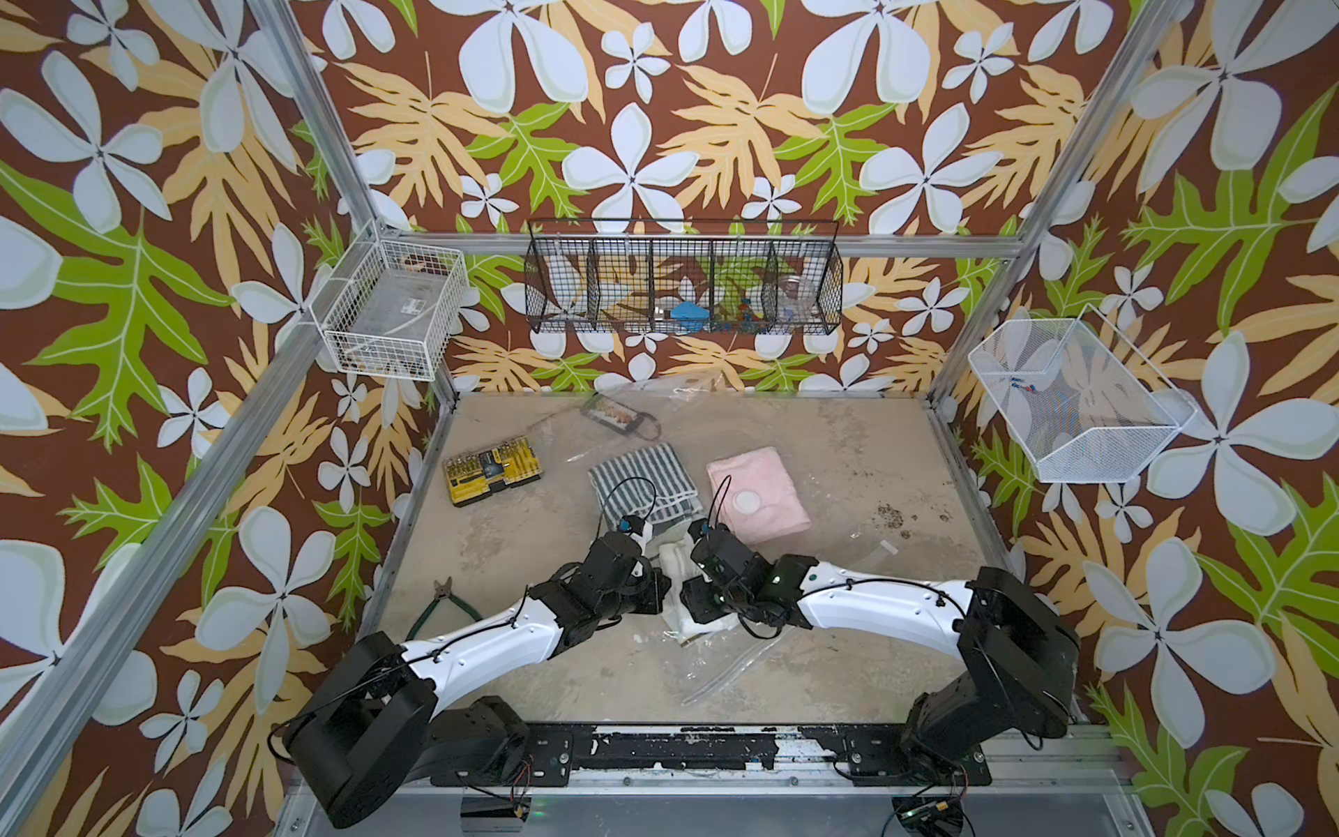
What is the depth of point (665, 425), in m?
1.173
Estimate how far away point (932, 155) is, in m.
0.847
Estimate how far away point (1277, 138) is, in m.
0.564
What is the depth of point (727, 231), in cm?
95.2
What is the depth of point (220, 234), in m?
0.621
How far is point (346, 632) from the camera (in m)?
0.880
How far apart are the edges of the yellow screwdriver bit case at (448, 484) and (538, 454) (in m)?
0.188
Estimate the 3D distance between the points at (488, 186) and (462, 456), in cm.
52.5
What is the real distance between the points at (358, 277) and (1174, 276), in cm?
120.3
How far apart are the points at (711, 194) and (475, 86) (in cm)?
40.0
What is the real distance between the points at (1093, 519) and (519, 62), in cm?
111.6
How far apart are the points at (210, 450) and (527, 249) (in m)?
0.551
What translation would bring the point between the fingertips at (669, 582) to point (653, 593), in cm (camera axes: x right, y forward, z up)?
-2.4, -10.5, 1.2
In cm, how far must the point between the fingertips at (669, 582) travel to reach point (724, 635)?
13.5
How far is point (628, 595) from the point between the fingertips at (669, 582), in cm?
14.7
